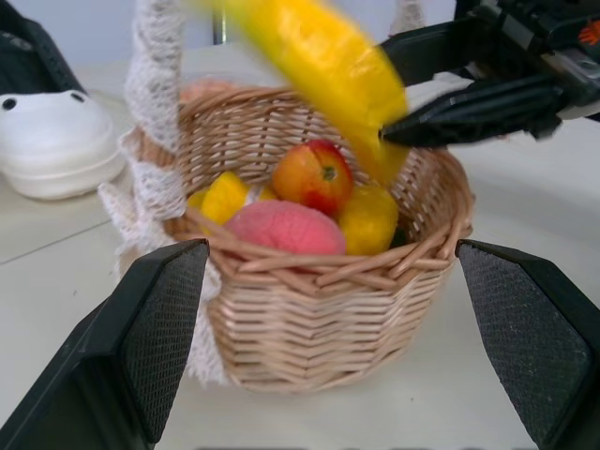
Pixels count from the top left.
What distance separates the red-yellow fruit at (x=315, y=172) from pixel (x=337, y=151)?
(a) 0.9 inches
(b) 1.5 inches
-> (a)
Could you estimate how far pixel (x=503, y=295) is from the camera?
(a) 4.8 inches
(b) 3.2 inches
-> (b)
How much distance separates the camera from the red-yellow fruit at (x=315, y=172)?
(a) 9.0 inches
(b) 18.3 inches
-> (a)
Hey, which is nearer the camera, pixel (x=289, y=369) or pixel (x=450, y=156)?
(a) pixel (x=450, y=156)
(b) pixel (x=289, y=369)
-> (b)
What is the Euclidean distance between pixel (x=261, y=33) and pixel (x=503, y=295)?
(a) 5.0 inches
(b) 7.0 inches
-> (a)
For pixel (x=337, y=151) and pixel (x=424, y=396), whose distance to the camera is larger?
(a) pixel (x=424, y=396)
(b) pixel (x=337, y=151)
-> (b)
